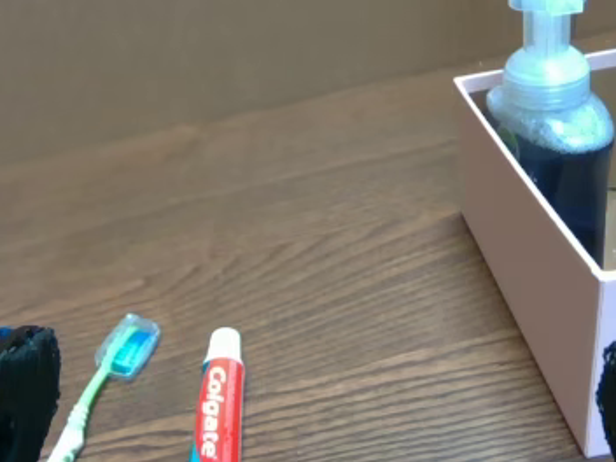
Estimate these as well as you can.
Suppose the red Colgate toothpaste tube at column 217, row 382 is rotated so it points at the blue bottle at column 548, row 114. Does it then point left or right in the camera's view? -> right
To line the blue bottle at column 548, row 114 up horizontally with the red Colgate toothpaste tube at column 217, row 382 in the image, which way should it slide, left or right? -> left
